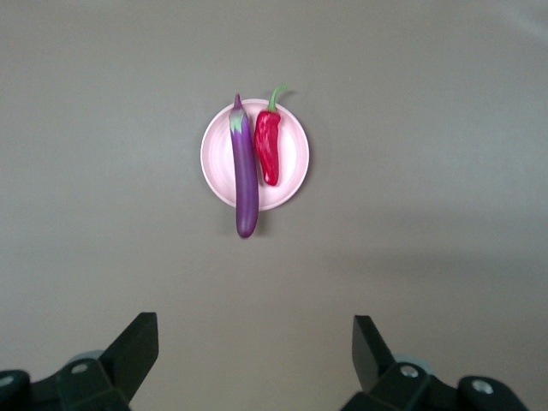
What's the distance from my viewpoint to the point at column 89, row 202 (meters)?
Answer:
That's 0.658 m.
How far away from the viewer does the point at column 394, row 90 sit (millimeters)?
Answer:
597 mm from the camera.
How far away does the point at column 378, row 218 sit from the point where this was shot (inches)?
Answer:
It's roughly 24.4 in from the lens.
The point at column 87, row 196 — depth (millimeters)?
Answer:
About 657 mm from the camera.
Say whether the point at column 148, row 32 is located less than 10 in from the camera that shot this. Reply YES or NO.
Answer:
NO
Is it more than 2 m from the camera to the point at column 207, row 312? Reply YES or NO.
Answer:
NO
